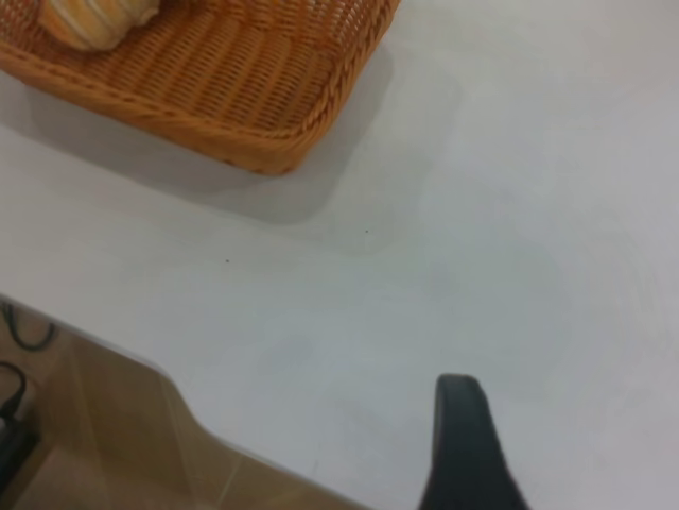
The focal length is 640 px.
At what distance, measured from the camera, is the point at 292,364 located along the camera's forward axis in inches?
16.43

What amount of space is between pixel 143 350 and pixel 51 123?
0.640 feet

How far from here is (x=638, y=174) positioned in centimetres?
51.2

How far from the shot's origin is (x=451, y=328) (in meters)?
0.439

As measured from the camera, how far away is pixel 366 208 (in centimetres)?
47.6

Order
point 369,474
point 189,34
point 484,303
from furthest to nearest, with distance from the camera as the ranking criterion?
point 189,34 → point 484,303 → point 369,474

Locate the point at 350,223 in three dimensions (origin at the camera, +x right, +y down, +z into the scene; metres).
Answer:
(0.012, -0.026, 0.469)

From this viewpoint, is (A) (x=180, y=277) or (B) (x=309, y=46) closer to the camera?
(A) (x=180, y=277)

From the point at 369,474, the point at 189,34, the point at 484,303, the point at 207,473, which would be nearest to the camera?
the point at 369,474

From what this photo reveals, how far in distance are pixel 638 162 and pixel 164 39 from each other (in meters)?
0.387

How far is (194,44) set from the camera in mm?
516

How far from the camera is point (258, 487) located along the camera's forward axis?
51.82 inches

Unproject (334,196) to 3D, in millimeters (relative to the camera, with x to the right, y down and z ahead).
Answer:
(0, -47, 479)

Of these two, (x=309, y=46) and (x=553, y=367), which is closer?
(x=553, y=367)

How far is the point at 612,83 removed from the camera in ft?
1.814

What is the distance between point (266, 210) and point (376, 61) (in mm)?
173

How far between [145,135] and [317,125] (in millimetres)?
164

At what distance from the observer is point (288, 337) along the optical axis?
16.76 inches

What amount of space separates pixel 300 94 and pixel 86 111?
0.162m

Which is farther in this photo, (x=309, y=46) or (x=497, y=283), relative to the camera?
(x=309, y=46)

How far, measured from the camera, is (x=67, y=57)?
49.6 centimetres

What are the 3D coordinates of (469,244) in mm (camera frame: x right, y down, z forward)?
(98, -11, 470)

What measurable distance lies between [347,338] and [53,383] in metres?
1.147
